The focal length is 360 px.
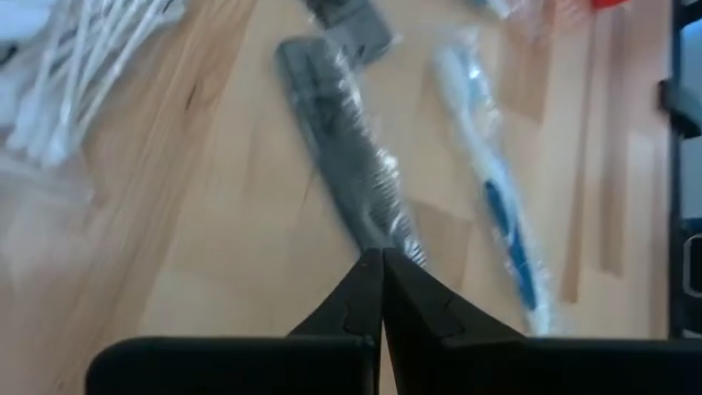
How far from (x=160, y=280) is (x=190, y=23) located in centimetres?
9.8

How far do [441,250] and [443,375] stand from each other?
122mm

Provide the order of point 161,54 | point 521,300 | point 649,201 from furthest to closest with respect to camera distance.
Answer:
1. point 649,201
2. point 521,300
3. point 161,54

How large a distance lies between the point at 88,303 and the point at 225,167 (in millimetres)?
63

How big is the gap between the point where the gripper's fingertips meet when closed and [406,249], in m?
0.06

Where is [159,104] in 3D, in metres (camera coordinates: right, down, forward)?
(-0.071, -0.035, 0.129)

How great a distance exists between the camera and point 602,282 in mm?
223

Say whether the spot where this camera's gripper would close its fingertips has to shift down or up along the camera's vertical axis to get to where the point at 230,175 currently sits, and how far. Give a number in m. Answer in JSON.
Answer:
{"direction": "up", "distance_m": 0.029}

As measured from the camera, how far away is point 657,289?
0.814ft

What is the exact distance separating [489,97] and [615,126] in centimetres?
12.3

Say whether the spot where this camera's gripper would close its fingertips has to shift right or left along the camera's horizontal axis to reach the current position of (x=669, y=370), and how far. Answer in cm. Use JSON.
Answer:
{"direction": "right", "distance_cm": 2.1}

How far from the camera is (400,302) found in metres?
0.08

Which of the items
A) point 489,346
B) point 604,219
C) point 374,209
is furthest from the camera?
point 604,219

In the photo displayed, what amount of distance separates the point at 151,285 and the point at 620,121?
1.007ft

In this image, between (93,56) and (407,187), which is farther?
(407,187)

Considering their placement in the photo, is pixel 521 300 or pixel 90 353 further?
pixel 521 300

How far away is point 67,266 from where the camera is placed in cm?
11.1

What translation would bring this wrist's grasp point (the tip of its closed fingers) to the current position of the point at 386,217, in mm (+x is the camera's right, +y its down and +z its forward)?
(5, -11, 53)

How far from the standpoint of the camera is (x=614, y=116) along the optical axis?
0.828 feet

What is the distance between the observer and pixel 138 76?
0.13m

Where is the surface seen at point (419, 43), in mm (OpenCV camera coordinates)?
(35, -82, 184)

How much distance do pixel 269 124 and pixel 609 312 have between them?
23.4 cm

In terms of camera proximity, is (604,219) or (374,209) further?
(604,219)

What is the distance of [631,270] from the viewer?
0.24 m

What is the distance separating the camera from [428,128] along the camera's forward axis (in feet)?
0.59

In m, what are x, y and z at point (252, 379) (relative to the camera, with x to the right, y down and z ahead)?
(-0.010, 0.018, 0.035)

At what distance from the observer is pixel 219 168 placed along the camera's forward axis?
0.443 feet
